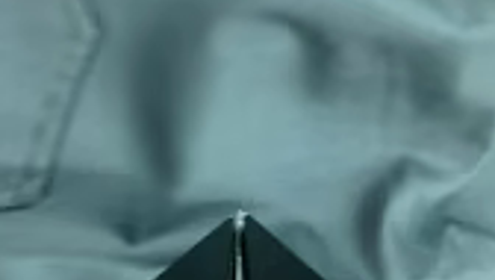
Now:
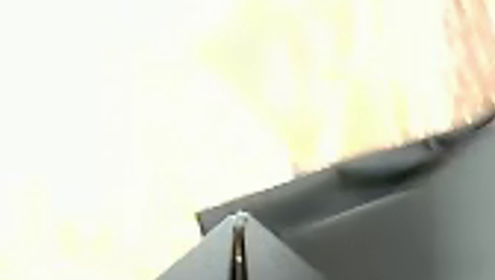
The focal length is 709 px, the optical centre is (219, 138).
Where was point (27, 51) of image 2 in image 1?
out of view
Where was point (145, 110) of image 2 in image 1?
out of view
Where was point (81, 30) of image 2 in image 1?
out of view
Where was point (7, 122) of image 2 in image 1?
out of view
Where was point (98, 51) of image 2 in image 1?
out of view
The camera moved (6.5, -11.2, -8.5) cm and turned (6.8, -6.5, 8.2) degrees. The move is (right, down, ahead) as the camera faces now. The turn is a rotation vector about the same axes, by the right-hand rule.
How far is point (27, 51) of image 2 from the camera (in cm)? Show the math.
Match in image 1: out of view, so can't triangulate
Estimated depth ≈ 38.5 cm
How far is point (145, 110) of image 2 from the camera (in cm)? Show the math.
Match in image 1: out of view, so can't triangulate
Estimated depth ≈ 39.9 cm
